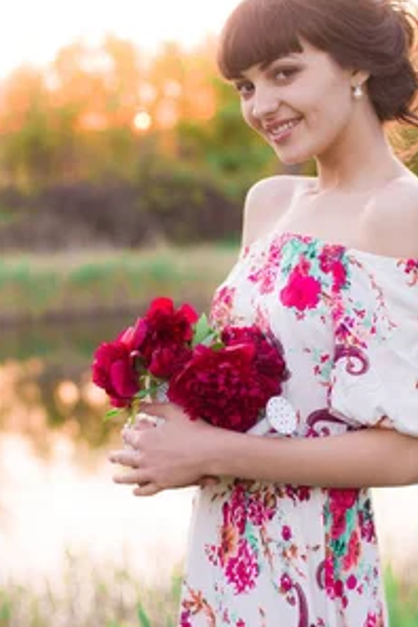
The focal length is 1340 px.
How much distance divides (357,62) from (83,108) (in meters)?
26.9

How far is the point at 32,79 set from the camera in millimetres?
28804

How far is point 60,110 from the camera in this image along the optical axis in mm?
28672

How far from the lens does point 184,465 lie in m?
2.03

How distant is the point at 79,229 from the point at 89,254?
3.08m

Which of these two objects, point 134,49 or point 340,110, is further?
point 134,49

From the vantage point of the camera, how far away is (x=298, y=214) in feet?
7.13

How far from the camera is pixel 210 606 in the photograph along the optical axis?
2.13m

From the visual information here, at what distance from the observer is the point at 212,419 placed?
202cm

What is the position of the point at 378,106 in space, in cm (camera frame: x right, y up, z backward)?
(27, 33, -217)

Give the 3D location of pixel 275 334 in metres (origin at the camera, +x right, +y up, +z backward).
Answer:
(0.10, -0.03, -2.07)

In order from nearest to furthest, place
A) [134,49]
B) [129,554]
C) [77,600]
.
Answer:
[77,600]
[129,554]
[134,49]

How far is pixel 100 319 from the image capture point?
65.6ft

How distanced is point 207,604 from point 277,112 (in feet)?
2.59

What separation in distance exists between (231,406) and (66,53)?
90.6 feet

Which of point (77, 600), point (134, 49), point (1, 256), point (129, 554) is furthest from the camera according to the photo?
point (134, 49)

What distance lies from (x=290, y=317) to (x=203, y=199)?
81.3ft

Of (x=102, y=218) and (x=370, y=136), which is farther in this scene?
(x=102, y=218)

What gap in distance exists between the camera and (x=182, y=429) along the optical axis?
6.73ft

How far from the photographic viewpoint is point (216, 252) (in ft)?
76.1

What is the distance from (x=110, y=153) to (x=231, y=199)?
3.13m

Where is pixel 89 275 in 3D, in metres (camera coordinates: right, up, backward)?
(-1.79, 0.57, -20.32)
